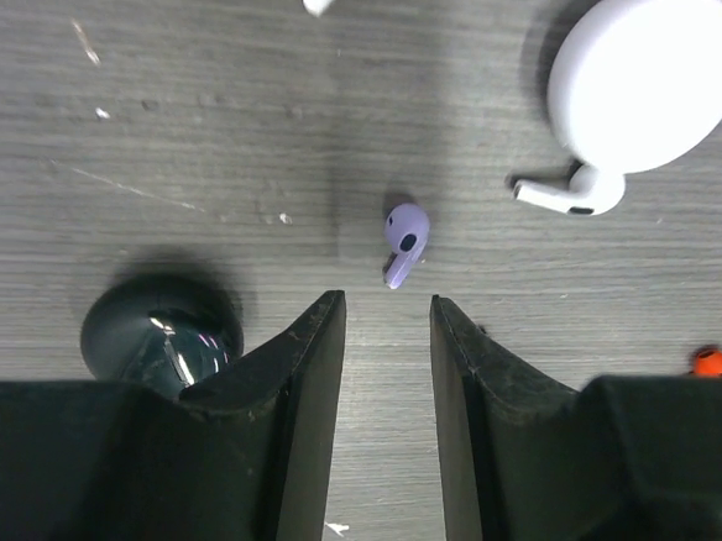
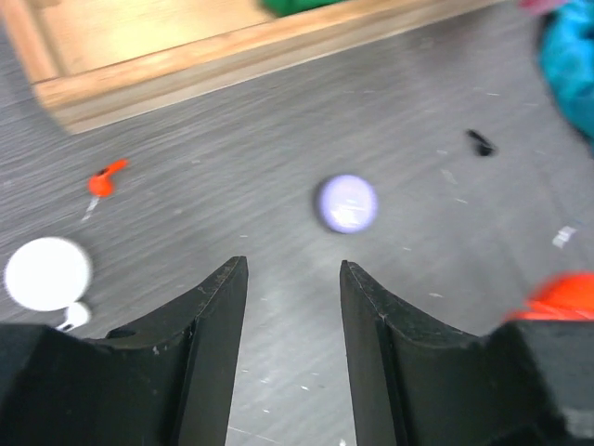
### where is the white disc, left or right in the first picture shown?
right

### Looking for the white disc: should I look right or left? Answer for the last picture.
left

